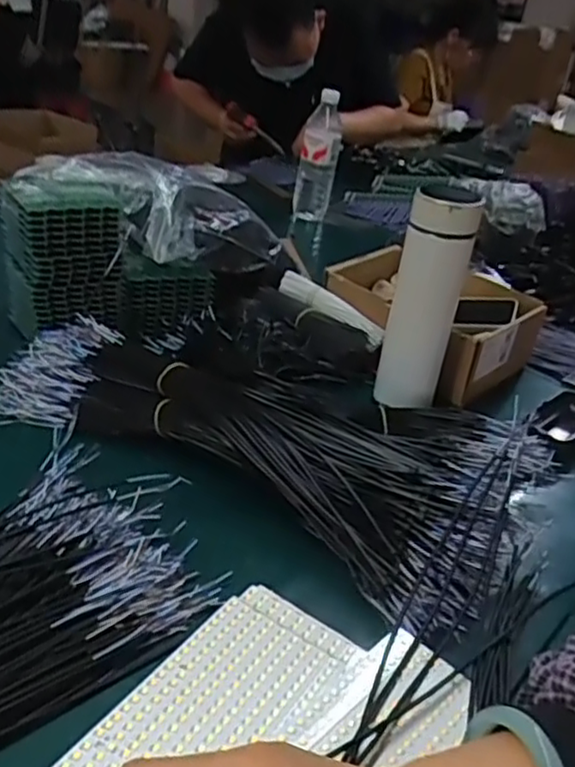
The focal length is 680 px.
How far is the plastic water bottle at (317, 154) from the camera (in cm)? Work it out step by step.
Edge pixels: (328, 88), (311, 221)
Physical size ≈ 26.0 cm
Size in pixels = sqrt((328 - 311)^2 + (221 - 88)^2) = 134 px
Depth = focal length * physical size / size in pixels = 680 * 26.0 / 134 = 131.9 cm
